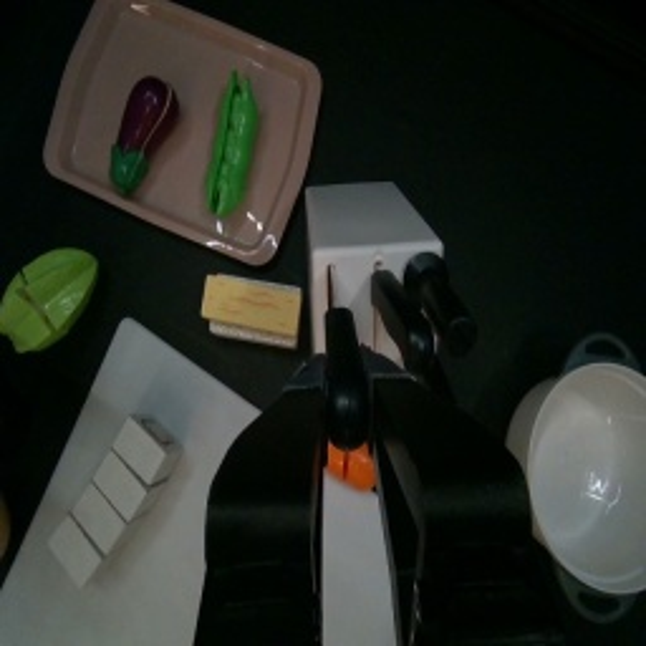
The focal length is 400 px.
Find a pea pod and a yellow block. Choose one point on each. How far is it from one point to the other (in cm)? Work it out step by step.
Pea pod: pixel (228, 142), depth ≈ 32.8 cm
Yellow block: pixel (248, 309), depth ≈ 31.3 cm
Offset in the image plane ≈ 10.6 cm
Depth offset = 32.8 - 31.3 = 1.5 cm
Distance = √(offset in the image plane² + depth offset²) = √(10.6² + 1.5²) = 10.7 cm
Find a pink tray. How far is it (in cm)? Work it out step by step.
Position in the image: (283, 102)
Opposite edges: (65, 73), (305, 173)
Size in pixels = √((305 - 65)² + (173 - 73)²) = 260 px
Actual size ≈ 23.1 cm
Distance = focal length · actual size / size in pixels = 400 · 23.1 / 260 = 35.5 cm
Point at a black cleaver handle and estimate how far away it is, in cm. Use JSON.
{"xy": [336, 379], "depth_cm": 11.7}
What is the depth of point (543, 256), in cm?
34.1
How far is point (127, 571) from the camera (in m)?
0.320
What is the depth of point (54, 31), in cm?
38.3
